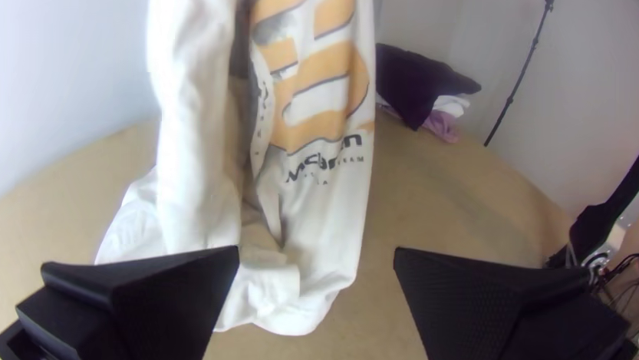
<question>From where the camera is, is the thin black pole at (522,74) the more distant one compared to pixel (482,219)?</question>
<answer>yes</answer>
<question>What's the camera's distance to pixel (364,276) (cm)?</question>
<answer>26.1 centimetres</answer>
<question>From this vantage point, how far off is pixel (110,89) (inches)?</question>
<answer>15.2 inches</answer>
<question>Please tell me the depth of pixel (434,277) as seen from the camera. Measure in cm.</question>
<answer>7.7 centimetres</answer>
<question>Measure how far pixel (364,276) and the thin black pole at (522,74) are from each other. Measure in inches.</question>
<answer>46.9 inches</answer>
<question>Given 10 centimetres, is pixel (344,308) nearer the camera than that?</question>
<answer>no</answer>
